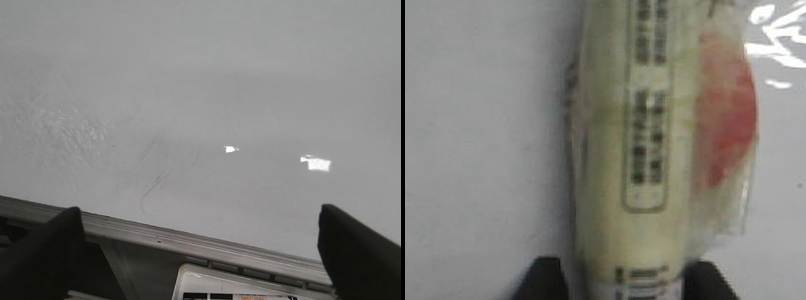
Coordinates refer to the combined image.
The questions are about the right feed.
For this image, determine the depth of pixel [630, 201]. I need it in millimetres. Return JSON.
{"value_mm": 95}

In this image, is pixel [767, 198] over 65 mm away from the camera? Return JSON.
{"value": true}

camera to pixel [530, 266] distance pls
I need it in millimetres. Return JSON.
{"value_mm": 123}

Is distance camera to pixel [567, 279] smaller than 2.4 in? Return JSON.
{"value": false}

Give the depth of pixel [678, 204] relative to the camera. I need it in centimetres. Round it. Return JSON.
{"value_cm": 10}

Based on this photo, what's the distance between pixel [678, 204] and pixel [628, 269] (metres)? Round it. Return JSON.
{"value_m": 0.01}

